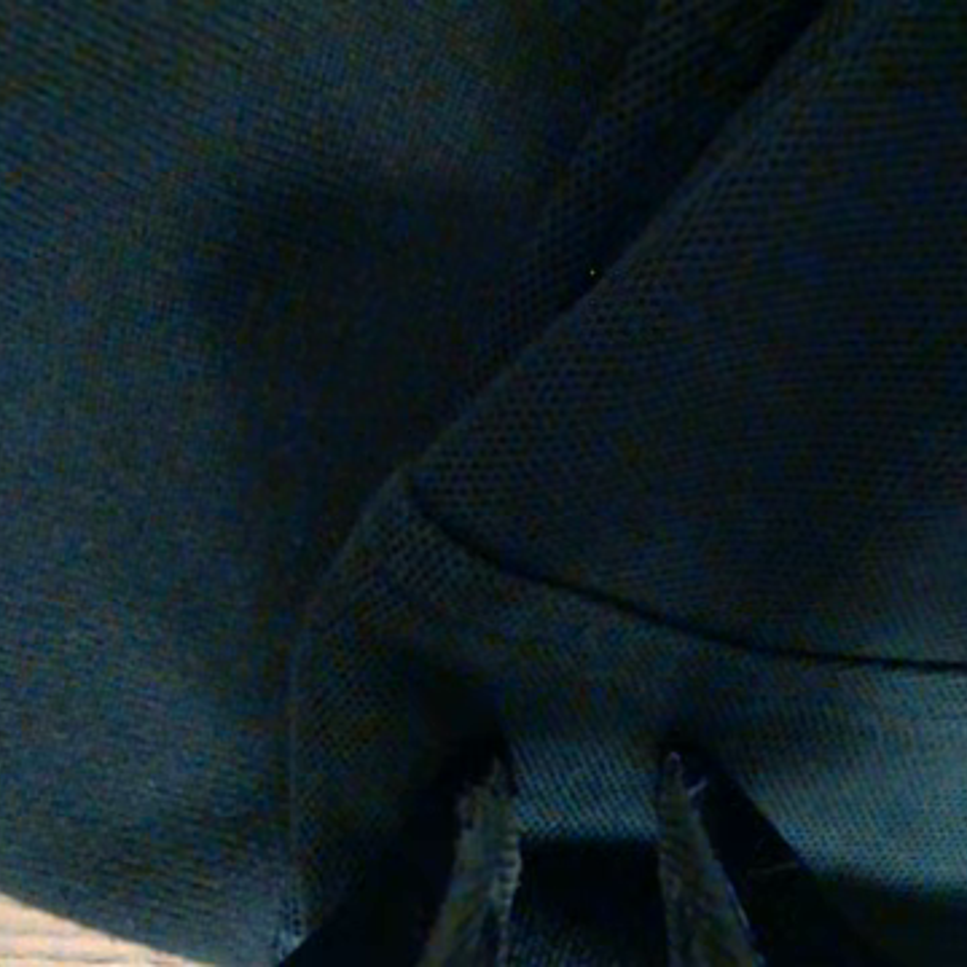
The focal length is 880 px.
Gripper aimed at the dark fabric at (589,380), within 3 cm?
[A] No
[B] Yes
[A]
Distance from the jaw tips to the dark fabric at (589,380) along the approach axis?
1.2 cm
